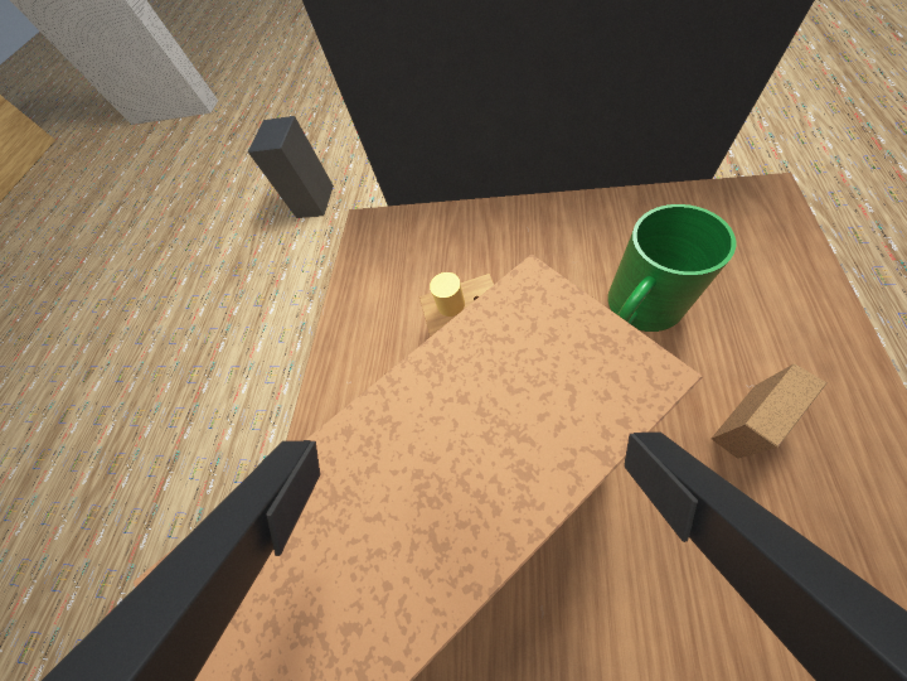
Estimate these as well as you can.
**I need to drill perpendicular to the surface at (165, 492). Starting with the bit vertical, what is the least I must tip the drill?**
0°

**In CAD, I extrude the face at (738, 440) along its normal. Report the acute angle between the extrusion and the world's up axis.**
90°

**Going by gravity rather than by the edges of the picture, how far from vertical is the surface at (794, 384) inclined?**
90°

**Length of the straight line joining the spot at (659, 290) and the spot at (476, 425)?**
22 centimeters

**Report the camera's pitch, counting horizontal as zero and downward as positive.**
62°

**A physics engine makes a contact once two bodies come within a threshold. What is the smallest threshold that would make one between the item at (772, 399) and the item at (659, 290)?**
8 centimeters

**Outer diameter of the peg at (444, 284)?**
3 centimeters

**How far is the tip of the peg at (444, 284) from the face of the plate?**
3 centimeters

